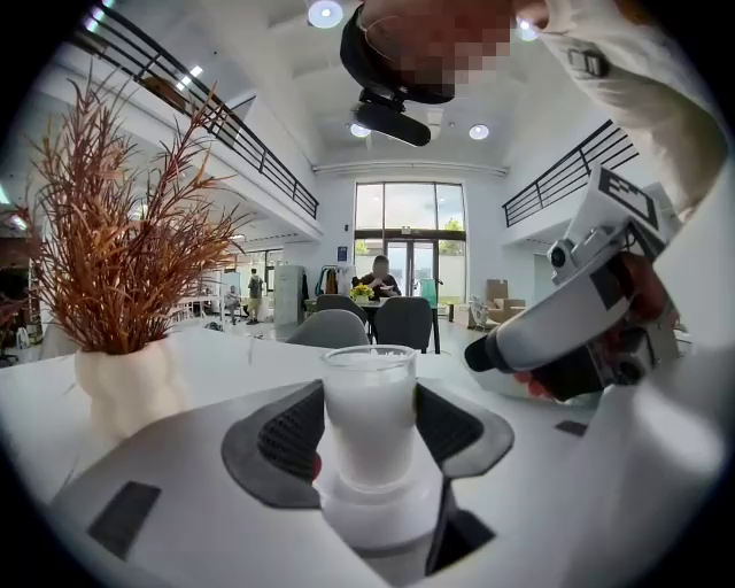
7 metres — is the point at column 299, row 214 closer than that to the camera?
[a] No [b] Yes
[b]
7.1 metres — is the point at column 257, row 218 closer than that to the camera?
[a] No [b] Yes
[b]
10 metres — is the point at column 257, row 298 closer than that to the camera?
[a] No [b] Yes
[b]
